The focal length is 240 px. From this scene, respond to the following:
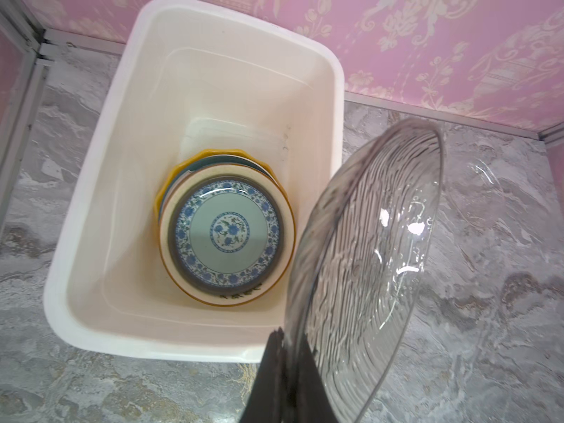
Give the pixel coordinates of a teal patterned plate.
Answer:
[228, 234]

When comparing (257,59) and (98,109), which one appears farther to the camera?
(98,109)

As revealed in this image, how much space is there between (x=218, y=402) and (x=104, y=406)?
0.465ft

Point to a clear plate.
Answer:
(480, 175)

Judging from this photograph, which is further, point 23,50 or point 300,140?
point 23,50

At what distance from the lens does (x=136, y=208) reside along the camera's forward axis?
0.938ft

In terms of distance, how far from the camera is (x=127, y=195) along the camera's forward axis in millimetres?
259

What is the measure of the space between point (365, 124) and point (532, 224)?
1.523 feet

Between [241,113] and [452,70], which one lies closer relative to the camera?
[241,113]

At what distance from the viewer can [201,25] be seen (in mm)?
275

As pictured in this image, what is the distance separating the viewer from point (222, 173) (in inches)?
13.21

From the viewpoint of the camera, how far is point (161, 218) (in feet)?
1.01

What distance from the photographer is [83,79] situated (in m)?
0.40

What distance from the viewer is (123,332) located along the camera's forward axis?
19.2 centimetres

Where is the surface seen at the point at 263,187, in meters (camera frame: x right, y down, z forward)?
(-0.026, -0.032, 0.341)

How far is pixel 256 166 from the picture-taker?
0.36m

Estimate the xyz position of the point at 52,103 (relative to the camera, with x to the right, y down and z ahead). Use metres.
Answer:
(-0.357, -0.157, 0.378)

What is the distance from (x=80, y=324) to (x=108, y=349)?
0.03 meters

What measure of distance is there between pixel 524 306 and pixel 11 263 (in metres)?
0.90
